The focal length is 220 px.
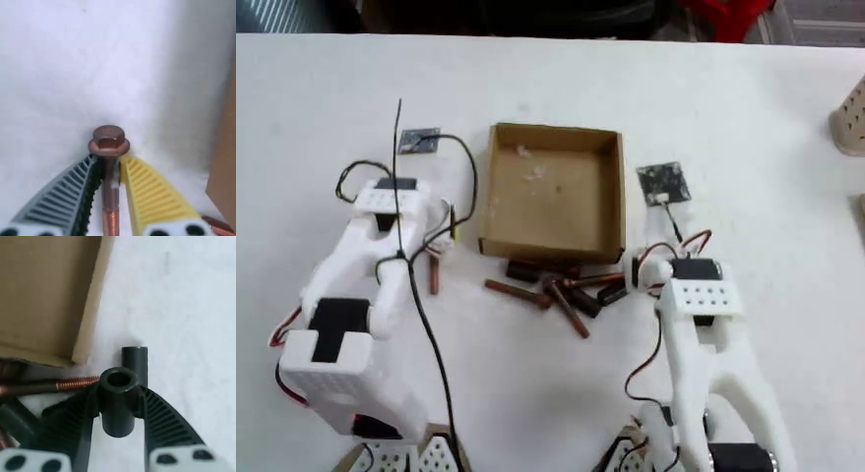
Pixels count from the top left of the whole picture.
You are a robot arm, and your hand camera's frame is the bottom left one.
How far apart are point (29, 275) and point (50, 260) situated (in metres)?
0.02

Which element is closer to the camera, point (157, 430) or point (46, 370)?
point (157, 430)

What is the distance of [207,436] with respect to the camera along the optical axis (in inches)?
6.49

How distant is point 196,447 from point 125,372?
0.174ft

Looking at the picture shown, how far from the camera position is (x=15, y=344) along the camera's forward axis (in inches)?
6.11

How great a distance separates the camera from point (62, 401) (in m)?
0.15

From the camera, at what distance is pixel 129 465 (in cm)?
16.2

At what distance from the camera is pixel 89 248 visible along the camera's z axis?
6.13 inches

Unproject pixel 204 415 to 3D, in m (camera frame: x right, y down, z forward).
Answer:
(0.065, 0.046, 0.164)

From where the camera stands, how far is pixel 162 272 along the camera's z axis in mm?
159

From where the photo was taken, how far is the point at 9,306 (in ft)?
0.51

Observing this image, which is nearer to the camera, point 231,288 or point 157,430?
point 157,430

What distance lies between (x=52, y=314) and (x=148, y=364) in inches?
3.01

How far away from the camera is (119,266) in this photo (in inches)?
6.16

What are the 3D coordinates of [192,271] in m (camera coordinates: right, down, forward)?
(0.054, -0.060, 0.160)

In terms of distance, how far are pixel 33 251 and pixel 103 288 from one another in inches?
2.09

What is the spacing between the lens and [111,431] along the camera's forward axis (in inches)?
5.07

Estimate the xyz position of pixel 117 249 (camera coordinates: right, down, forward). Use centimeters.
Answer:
(0.0, -7.3, 15.6)

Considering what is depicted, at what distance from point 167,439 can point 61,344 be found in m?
0.10

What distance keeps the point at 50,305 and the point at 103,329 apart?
0.04m

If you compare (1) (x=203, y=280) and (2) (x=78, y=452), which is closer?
(2) (x=78, y=452)
